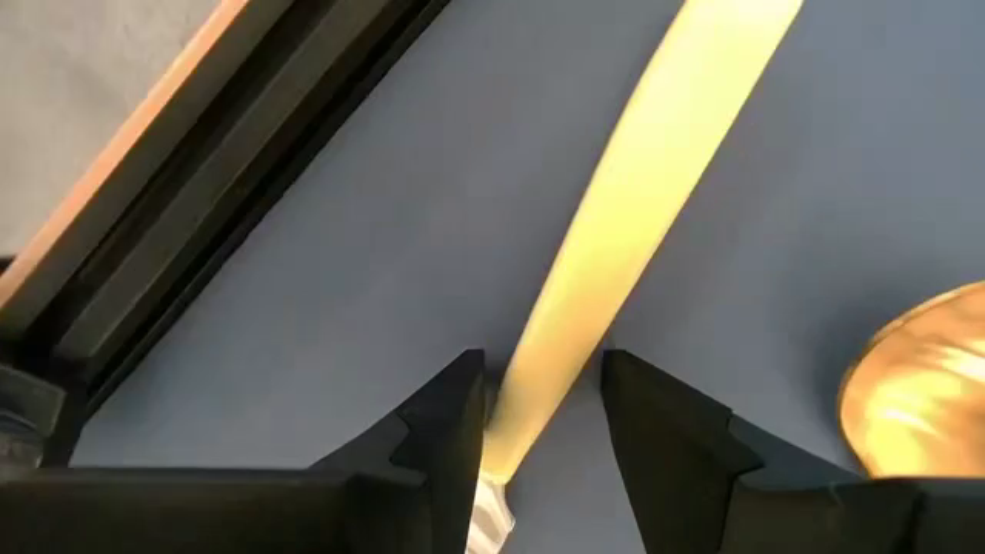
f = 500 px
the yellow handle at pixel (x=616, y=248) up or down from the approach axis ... up
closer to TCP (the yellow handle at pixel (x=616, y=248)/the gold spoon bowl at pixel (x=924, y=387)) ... the yellow handle
